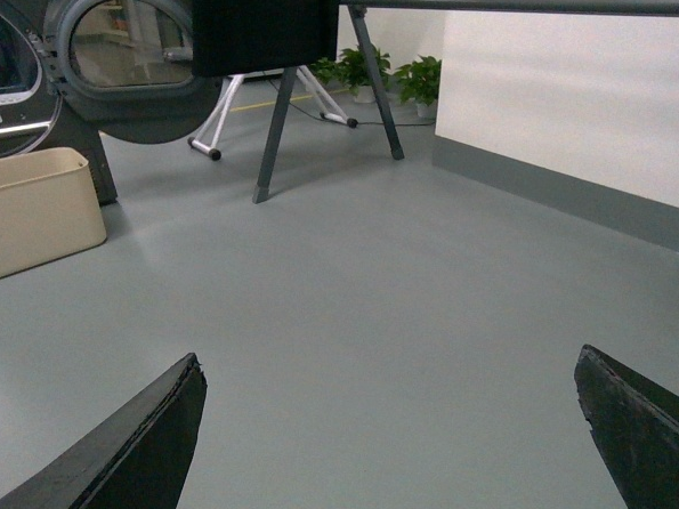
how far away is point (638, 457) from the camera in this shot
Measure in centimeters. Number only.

8.0

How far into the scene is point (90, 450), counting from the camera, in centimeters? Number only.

7.0

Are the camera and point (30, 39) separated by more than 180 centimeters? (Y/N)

N

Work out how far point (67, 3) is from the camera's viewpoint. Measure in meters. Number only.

1.139

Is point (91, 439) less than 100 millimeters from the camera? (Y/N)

Y

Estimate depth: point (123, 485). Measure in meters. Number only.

0.069

